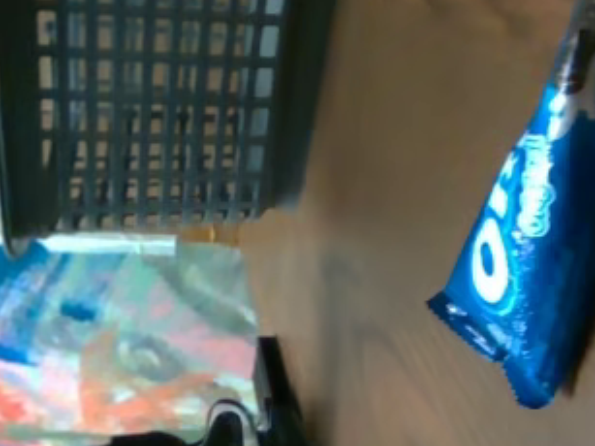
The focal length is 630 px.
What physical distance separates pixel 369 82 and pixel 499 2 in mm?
169

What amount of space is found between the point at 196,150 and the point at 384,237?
0.788ft

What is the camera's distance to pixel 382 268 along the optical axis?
0.404 meters

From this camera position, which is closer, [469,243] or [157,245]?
[469,243]

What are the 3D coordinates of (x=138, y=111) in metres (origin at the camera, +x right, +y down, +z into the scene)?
(-0.140, -0.097, 0.540)

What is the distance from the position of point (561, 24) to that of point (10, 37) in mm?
402

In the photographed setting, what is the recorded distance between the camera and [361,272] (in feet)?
1.447

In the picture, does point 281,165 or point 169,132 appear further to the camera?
point 281,165

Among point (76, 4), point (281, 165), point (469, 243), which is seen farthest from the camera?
point (281, 165)

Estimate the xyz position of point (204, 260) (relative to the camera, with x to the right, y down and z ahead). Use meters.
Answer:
(-0.174, 0.070, 1.153)

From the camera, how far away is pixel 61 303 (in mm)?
1143

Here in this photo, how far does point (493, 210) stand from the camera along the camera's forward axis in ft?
0.701

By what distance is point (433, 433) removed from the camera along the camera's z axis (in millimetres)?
323

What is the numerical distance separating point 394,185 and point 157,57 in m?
0.245

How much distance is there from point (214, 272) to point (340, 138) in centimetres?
70.7

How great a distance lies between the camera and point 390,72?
404 millimetres

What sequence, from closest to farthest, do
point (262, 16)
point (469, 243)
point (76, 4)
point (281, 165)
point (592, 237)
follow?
point (592, 237), point (469, 243), point (76, 4), point (262, 16), point (281, 165)

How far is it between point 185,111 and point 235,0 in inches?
4.10

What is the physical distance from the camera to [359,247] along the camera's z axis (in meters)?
0.448

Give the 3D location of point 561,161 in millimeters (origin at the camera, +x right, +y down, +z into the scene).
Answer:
(72, -17, 181)

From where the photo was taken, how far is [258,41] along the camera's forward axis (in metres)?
0.532

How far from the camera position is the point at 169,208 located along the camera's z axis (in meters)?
0.608
